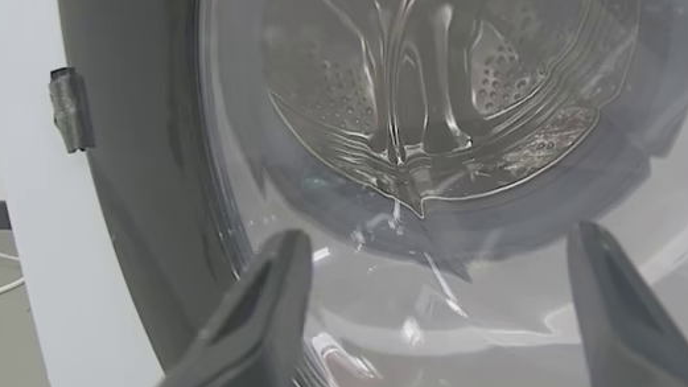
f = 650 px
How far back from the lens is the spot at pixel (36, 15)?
approximately 40.6 centimetres
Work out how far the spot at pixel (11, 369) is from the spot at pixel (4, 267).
approximately 22.8 centimetres
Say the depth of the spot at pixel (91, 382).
approximately 54.3 centimetres
